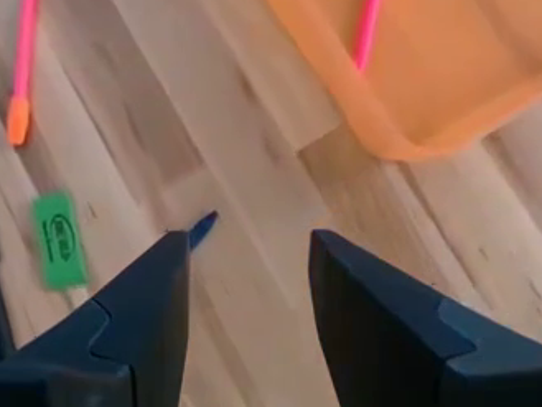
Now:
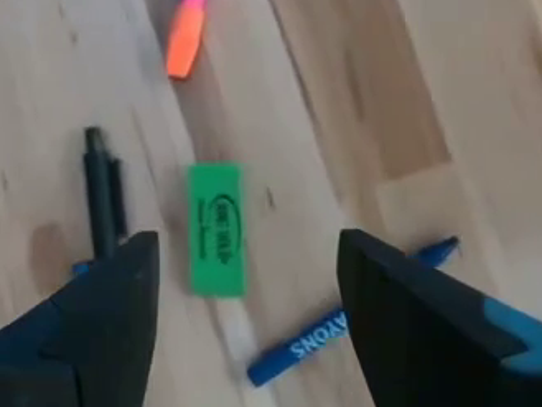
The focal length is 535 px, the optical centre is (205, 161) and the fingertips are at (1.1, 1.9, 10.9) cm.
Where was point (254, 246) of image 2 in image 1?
[86, 245]
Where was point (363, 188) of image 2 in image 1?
[152, 192]
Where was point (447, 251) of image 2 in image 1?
[211, 221]
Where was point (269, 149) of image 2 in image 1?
[86, 178]
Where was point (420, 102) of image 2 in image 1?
[178, 130]
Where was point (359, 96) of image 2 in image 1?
[138, 133]
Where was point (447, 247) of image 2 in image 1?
[211, 219]
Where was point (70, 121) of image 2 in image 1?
out of view
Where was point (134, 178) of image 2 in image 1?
out of view
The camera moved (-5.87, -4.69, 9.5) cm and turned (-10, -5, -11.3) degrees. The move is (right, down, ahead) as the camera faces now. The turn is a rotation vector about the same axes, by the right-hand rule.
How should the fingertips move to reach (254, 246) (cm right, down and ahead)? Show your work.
Match in image 1: (86, 245)
Lens distortion: small
With the camera's turn undone = (86, 245) rotated by (10, 5, 11.3) degrees = (130, 131)
Disparity in x = 130 - 254 = -124 px
Pixels from centre = 130 - 205 = -75 px
Depth = (focal length * move right - pixels from centre * move ahead) / disparity = (535 * (-5.87) - (-75) * 9.5) / (-124) = (-3140.45 - (-712.5)) / (-124) = -2427.95 / (-124) = 19.6 cm
Right of the camera = (x - centre x) * depth / focal length = (254 - 205) * 19.6 / 535 = 1.8 cm
Down from the camera = (y - centre y) * depth / focal length = (246 - 161) * 19.6 / 535 = 3.1 cm
From the fingertips = (right, down, depth) - fingertips = (1.8, 3.1, 19.6) - (1.1, 1.9, 10.9) = (0.7, 1.2, 8.7) cm
Between the fingers? no
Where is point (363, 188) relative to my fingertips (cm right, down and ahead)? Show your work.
Match in image 1: (152, 192)
Lens distortion: small
With the camera's turn undone = (152, 192) rotated by (10, 5, 11.3) degrees = (203, 92)
Disparity in x = 203 - 363 = -160 px
Pixels from centre = 203 - 205 = -2 px
Depth = (focal length * move right - pixels from centre * move ahead) / disparity = (535 * (-5.87) - (-2) * 9.5) / (-160) = (-3140.45 - (-19)) / (-160) = -3121.45 / (-160) = 19.5 cm
Right of the camera = (x - centre x) * depth / focal length = (363 - 205) * 19.5 / 535 = 5.8 cm
Down from the camera = (y - centre y) * depth / focal length = (188 - 161) * 19.5 / 535 = 1.0 cm
From the fingertips = (right, down, depth) - fingertips = (5.8, 1.0, 19.5) - (1.1, 1.9, 10.9) = (4.7, -0.9, 8.6) cm
Between the fingers? no
